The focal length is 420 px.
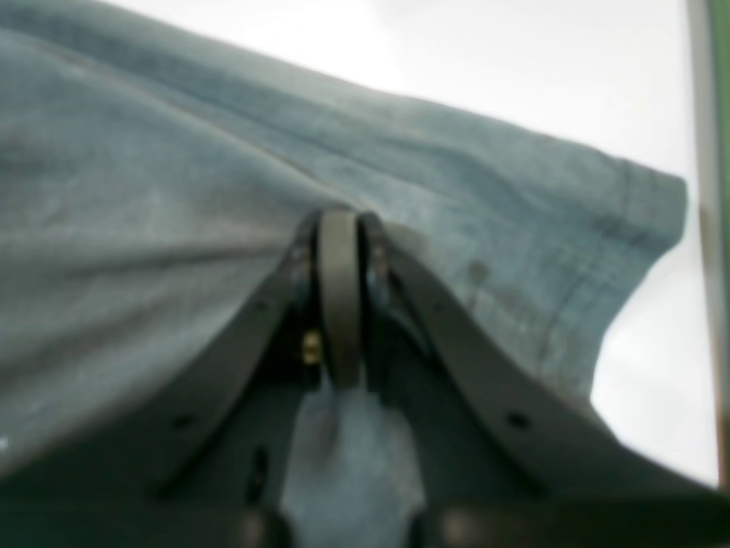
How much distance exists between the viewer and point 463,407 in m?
0.062

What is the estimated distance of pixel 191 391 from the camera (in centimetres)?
6.2

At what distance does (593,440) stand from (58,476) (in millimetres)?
64

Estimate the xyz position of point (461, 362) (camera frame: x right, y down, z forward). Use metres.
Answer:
(0.015, 0.014, 0.069)

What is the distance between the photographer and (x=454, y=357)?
0.070 m

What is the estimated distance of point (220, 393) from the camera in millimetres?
61

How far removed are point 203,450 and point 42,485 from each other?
0.66 inches

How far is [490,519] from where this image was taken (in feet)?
0.125

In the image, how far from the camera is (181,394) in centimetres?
6.1

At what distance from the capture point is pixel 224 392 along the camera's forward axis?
6.1 cm

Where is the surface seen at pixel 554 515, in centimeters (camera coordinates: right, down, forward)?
(1.7, 2.2, 3.9)

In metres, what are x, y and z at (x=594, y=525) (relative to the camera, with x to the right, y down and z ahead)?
(0.020, 0.022, 0.038)

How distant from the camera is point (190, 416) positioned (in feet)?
0.186

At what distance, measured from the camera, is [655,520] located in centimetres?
3.8
